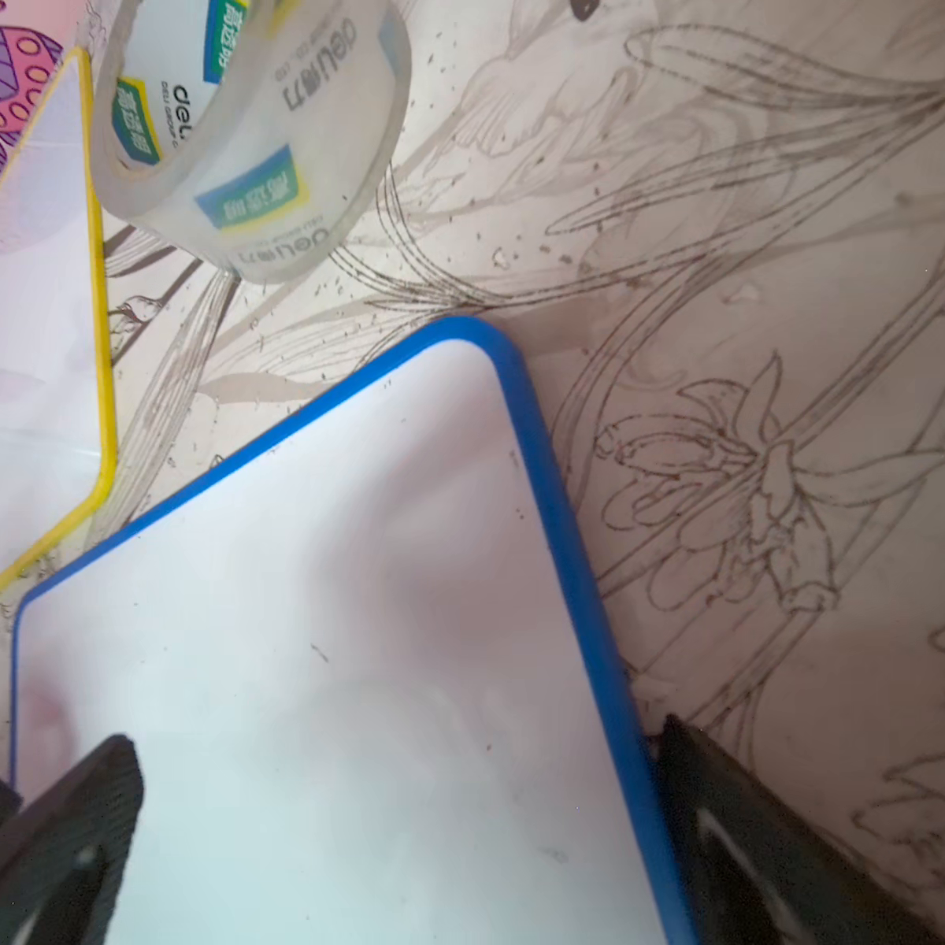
Q: Estimate how much forward motion is left before the fingertips draw level with the tape roll.
A: about 3.8 inches
Q: Measure how far the tape roll sits above or below the gripper's centerline in the wrist view.
A: 4.0 inches up
Q: Is the separation between the blue-framed whiteboard at x=335, y=635 and the tool tip below 3 inches?
A: yes
